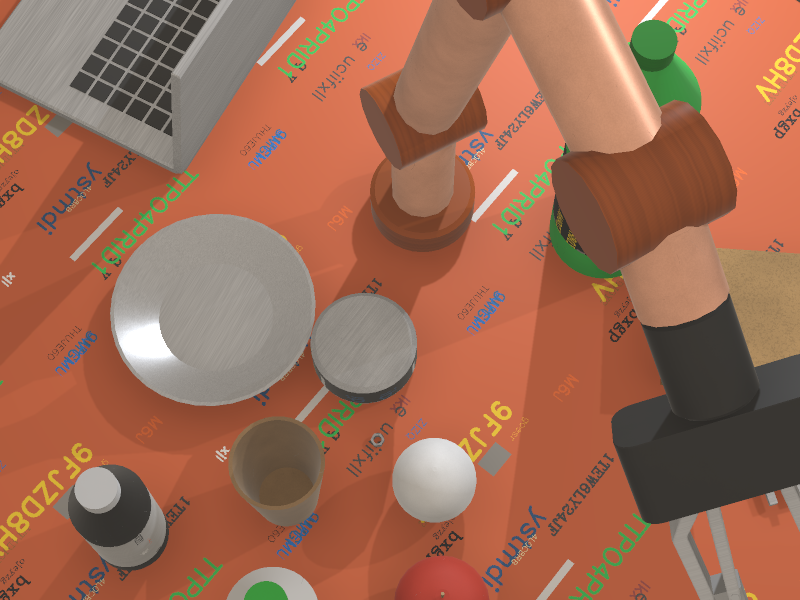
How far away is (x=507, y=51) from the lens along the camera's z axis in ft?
4.498

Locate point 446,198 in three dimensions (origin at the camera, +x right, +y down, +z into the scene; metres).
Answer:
(0.038, -0.082, 1.264)

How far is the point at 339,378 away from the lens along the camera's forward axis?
4.027 feet

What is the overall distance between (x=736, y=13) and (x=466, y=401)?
43.5 cm

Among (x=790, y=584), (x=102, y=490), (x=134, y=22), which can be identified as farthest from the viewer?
(x=134, y=22)

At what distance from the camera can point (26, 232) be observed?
51.71 inches

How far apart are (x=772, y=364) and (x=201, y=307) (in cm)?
55.6

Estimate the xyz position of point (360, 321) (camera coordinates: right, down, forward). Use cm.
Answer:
(-3.2, 1.7, 124.4)

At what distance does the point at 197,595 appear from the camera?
1202 millimetres

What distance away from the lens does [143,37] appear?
1365 millimetres

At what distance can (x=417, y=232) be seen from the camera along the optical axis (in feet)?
4.172

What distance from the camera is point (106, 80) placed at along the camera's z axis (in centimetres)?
135.0

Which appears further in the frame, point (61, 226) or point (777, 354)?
point (61, 226)

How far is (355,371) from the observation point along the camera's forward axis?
1229 millimetres

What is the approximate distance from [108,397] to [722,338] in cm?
60.1

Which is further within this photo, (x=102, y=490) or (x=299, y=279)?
(x=299, y=279)

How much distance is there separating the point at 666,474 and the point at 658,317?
3.62 inches
